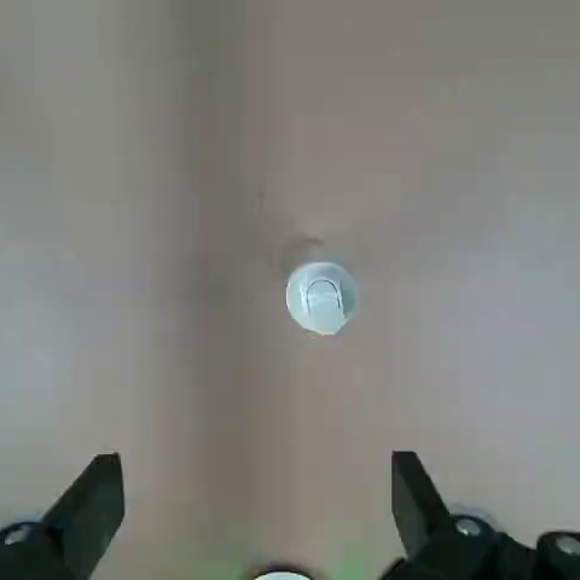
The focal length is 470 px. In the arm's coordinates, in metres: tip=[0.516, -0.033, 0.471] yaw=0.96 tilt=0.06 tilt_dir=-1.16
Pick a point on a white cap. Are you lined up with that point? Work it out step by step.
White cap: at (322, 295)
Spot straight below the gripper: (286, 308)
Gap right in the picture ≈ 0.030 m
Gap up in the picture ≈ 0.017 m
Picture right, in the arm's axes = (cos(yaw), sin(yaw)) = (cos(0.96), sin(0.96)) = (0.574, 0.819)
Picture up, in the arm's axes = (-sin(yaw), cos(yaw)) = (-0.819, 0.574)
Move = gap right * picture right + gap up * picture up = 0.030 * (0.574, 0.819) + 0.017 * (-0.819, 0.574) = (0.003, 0.034) m
Target = tip + move = (0.516, -0.033) + (0.003, 0.034) = (0.519, 0.001) m
Distance to move = sqrt(0.003^2 + 0.034^2) = 0.034 m
Lined up (within 0.02 m)? 0.034 >= 0.02, so no
